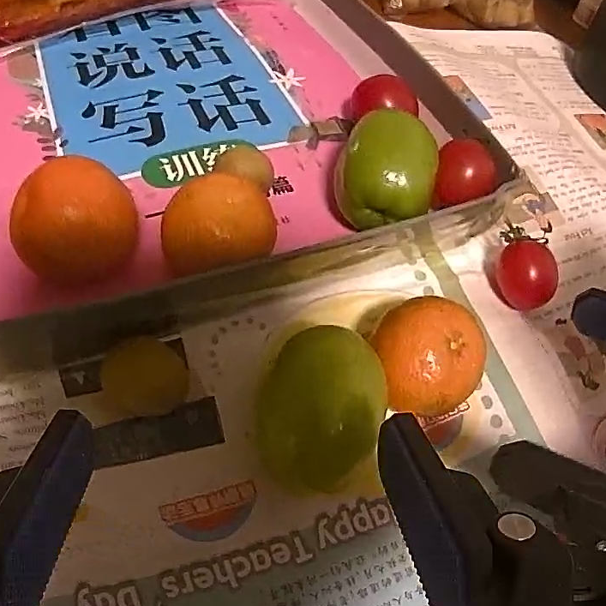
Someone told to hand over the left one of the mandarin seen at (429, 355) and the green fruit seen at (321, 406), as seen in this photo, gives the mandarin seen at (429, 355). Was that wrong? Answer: yes
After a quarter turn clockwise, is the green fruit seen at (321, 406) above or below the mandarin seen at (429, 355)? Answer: above
